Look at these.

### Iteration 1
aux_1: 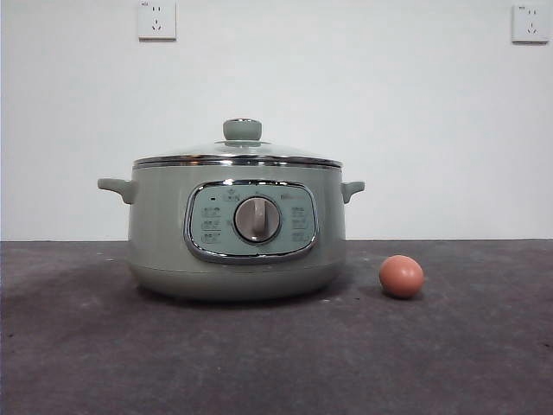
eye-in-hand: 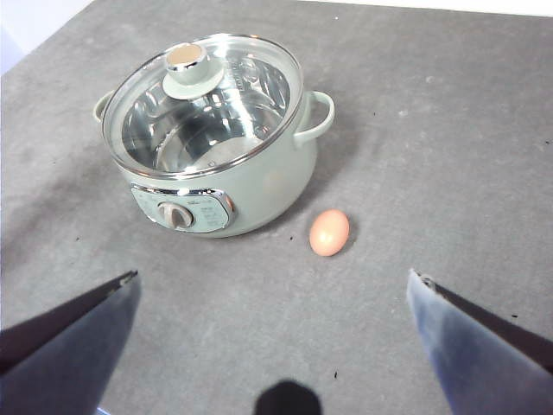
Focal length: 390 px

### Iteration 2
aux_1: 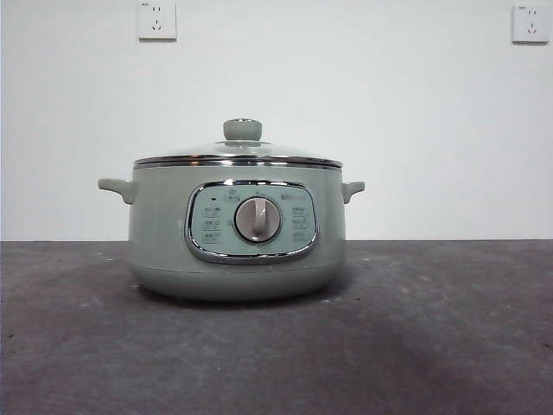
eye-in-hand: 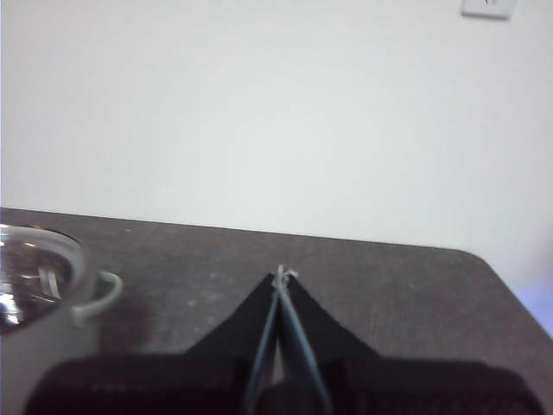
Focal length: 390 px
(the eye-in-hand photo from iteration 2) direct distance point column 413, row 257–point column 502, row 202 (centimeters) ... 20.5
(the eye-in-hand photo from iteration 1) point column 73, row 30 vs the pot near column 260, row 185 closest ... pot near column 260, row 185
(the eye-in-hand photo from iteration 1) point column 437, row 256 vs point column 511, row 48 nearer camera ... point column 437, row 256
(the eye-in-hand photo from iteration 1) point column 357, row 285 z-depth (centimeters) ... 43.0
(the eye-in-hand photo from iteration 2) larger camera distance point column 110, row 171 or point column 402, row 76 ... point column 110, row 171
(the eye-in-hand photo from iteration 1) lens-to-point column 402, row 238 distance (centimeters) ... 45.1
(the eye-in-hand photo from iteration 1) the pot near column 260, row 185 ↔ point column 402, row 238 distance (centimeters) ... 17.7
